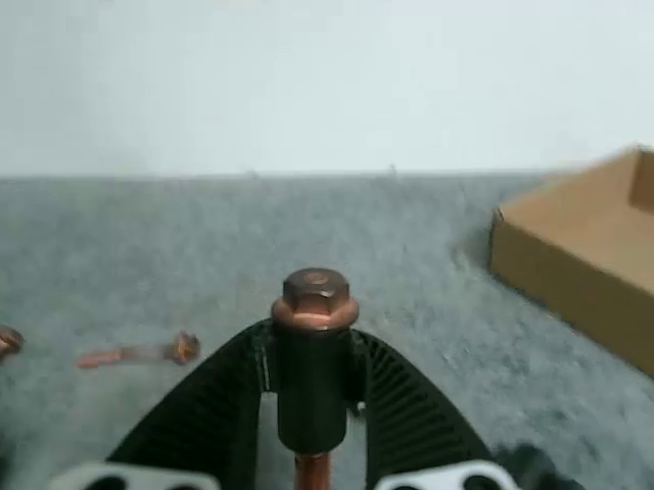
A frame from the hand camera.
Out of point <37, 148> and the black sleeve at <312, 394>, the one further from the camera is point <37, 148>.
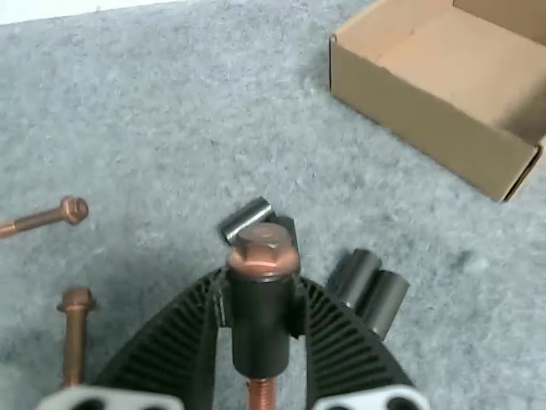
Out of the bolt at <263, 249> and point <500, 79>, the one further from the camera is point <500, 79>.
